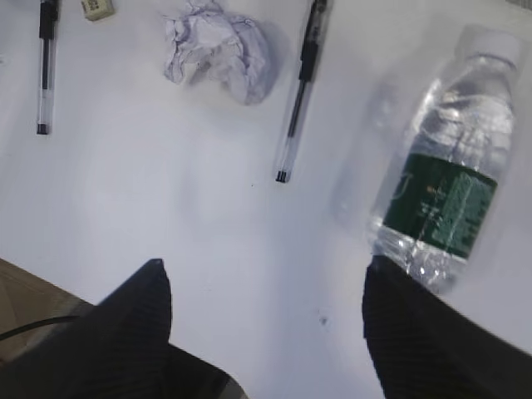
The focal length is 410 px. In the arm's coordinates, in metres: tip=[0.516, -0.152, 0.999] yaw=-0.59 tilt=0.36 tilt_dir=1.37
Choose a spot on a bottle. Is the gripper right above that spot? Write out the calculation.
Bottle: pixel (444, 179)
Spot straight below the gripper: (295, 191)
Error right in the picture ≈ 0.097 m
Error up in the picture ≈ 0.015 m
Picture right, in the arm's axes = (cos(yaw), sin(yaw)) = (cos(-0.59), sin(-0.59)) = (0.831, -0.556)
Picture up, in the arm's axes = (-sin(yaw), cos(yaw)) = (0.556, 0.831)
Move = error right · picture right + error up · picture up = 0.097 · (0.831, -0.556) + 0.015 · (0.556, 0.831) = (0.089, -0.041) m
New position = tip + move = (0.516, -0.152) + (0.089, -0.041) = (0.605, -0.193) m
Length of the move = √(0.089² + (-0.041)²) = 0.098 m
Lined up (within 0.02 m)? 0.098 ≥ 0.02, so no
